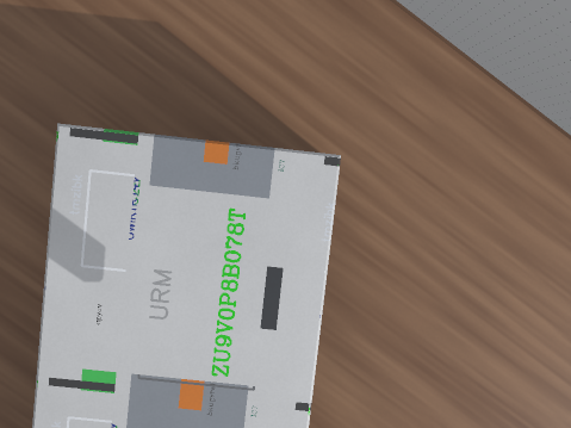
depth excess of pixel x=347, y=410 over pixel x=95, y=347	4.5 cm.
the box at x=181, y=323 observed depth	20.8 cm.
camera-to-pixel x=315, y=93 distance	24.4 cm.
